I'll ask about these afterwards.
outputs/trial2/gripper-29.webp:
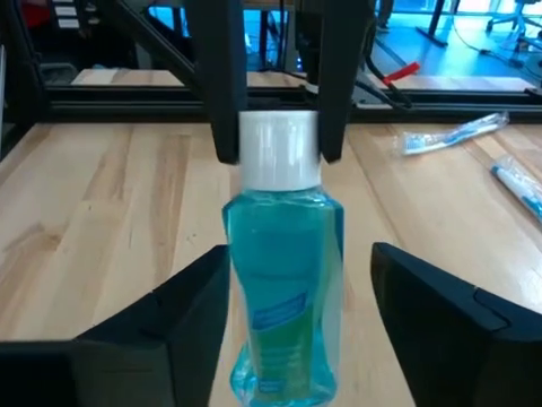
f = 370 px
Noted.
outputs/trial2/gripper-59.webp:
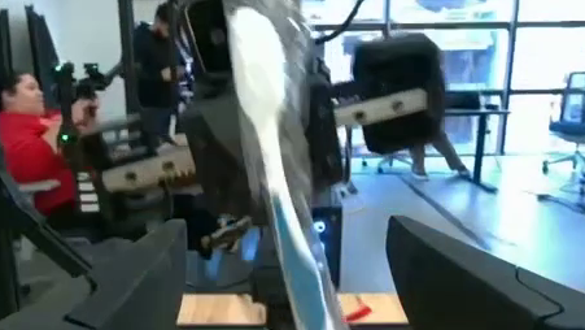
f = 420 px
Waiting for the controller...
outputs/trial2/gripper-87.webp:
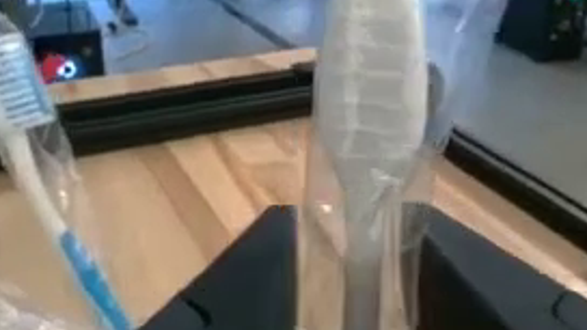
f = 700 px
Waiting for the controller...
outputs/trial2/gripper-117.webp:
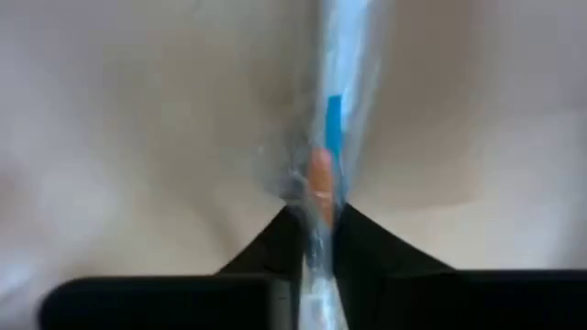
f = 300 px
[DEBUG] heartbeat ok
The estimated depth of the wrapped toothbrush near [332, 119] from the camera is 4 inches.
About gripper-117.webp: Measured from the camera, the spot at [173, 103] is 4 inches away.
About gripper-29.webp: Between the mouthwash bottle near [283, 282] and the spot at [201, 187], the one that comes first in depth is the mouthwash bottle near [283, 282].
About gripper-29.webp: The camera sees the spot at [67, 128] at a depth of 17 inches.
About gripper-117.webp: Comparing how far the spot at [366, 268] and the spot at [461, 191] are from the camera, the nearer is the spot at [366, 268].
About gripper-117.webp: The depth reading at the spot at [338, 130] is 4 inches.
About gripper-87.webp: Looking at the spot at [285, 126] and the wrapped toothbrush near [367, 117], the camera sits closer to the wrapped toothbrush near [367, 117].
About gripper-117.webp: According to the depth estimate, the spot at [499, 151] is 3 inches from the camera.
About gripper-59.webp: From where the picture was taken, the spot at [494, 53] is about 182 inches away.
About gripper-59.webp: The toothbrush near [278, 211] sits 6 inches from the camera.
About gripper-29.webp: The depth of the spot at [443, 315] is 3 inches.
